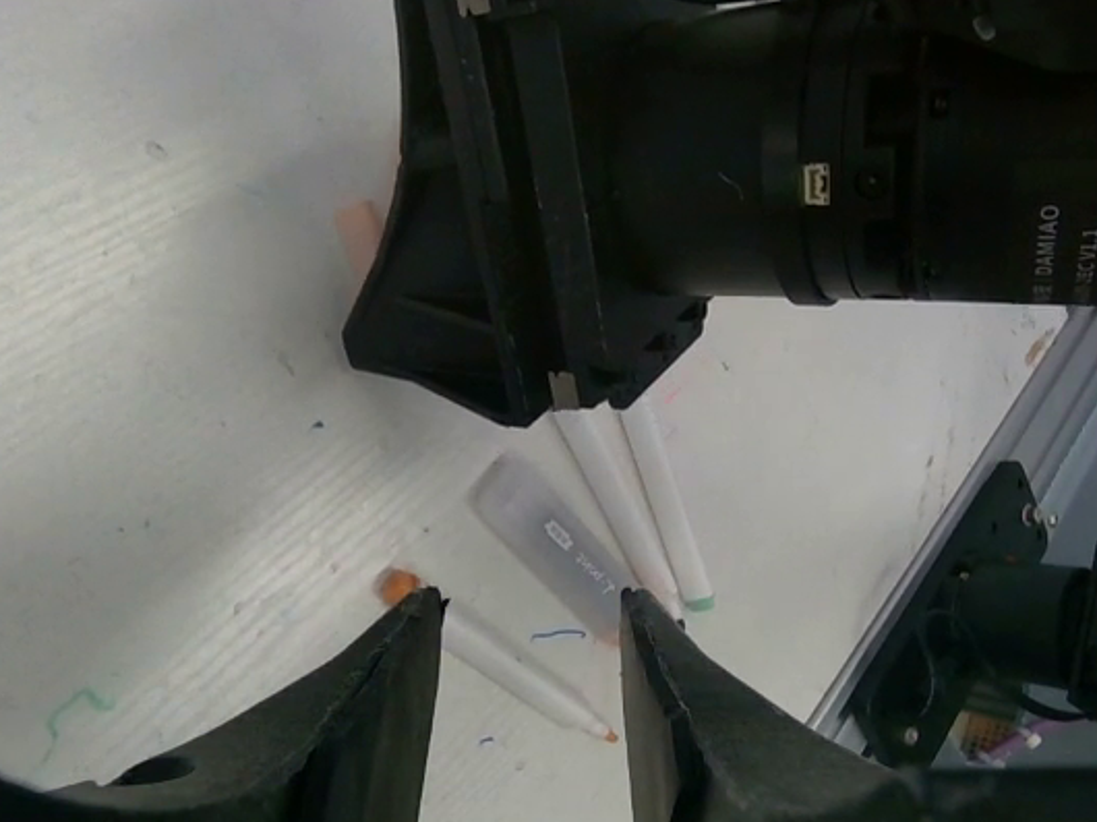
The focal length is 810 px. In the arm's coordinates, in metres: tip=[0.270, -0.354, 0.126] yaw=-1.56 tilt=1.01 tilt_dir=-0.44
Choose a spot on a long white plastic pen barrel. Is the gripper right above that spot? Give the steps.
Long white plastic pen barrel: pixel (669, 510)
Spot straight below the gripper: (325, 548)
Error right in the picture ≈ 0.133 m
Error up in the picture ≈ 0.010 m
Picture right, in the arm's axes = (cos(yaw), sin(yaw)) = (cos(-1.56), sin(-1.56)) = (0.011, -1.000)
Picture up, in the arm's axes = (-sin(yaw), cos(yaw)) = (1.000, 0.011)
Move = error right × picture right + error up × picture up = 0.133 × (0.011, -1.000) + 0.010 × (1.000, 0.011) = (0.011, -0.133) m
Target = tip + move = (0.270, -0.354) + (0.011, -0.133) = (0.281, -0.487) m
Distance to move = √(0.011² + (-0.133)²) = 0.133 m
Lined up (within 0.02 m)? 0.133 ≥ 0.02, so no
